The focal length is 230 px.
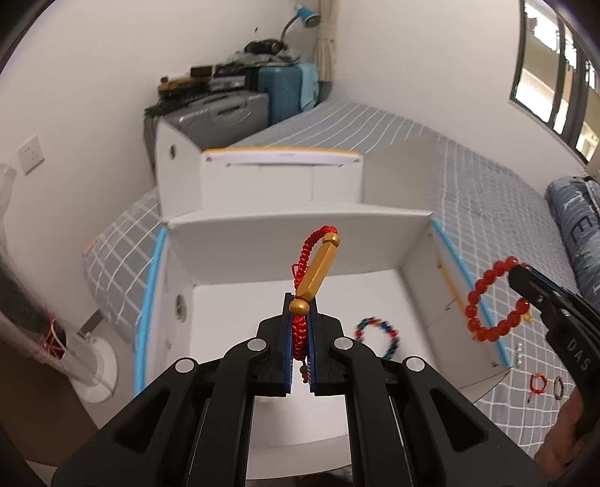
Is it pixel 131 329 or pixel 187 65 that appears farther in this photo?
pixel 187 65

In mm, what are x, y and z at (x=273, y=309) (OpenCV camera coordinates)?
(-34, 83, 294)

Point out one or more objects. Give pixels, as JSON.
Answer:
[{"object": "open white cardboard box", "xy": [300, 240]}, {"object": "multicoloured bead bracelet", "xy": [377, 337]}, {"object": "red braided cord bracelet", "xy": [317, 262]}]

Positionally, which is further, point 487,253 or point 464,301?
point 487,253

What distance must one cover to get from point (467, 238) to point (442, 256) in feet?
1.041

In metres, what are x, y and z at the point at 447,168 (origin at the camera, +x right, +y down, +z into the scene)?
(0.610, -0.321, 0.765)

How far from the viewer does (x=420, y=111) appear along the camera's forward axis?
0.930 meters

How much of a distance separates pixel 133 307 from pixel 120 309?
0.034m

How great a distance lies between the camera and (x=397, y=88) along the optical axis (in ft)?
2.983

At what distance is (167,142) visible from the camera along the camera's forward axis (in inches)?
8.87

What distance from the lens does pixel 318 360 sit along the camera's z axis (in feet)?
0.228

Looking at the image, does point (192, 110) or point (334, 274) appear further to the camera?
point (192, 110)

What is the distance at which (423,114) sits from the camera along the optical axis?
0.930m

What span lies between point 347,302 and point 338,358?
9.89 inches

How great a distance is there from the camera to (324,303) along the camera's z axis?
307 mm

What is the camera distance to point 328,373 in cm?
6.4

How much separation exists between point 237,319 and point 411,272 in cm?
26.5

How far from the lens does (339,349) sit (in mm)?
72
